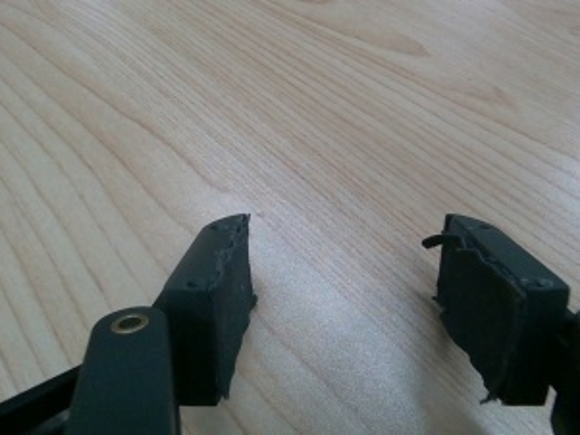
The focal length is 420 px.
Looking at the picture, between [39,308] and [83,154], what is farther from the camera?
[83,154]

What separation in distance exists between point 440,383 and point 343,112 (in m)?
0.091

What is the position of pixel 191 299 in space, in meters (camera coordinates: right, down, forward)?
(-0.015, 0.013, 0.065)

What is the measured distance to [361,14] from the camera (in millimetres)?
172

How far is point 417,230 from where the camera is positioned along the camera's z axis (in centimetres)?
11.8

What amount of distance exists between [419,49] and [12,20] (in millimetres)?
166

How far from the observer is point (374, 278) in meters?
0.111

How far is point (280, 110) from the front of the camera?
5.71 inches

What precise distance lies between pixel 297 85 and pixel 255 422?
0.110m

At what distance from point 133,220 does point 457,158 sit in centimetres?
10.1

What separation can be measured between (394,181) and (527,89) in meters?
0.066

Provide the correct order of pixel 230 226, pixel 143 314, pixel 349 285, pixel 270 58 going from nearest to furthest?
pixel 143 314
pixel 230 226
pixel 349 285
pixel 270 58

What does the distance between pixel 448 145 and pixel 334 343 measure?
7.5 cm

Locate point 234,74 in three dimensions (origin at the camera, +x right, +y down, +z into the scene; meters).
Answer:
(-0.020, -0.053, 0.156)

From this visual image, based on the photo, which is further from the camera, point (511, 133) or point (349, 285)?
point (511, 133)

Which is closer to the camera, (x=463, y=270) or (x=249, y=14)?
(x=463, y=270)

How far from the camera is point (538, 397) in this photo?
0.068 meters

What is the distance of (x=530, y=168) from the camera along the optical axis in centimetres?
12.7

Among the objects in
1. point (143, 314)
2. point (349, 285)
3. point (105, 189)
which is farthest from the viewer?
point (105, 189)

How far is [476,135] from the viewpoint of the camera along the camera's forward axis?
0.135 m

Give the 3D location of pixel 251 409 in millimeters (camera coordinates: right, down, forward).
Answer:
(-9, 44, 95)

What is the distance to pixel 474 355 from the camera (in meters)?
0.076

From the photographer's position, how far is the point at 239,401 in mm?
96
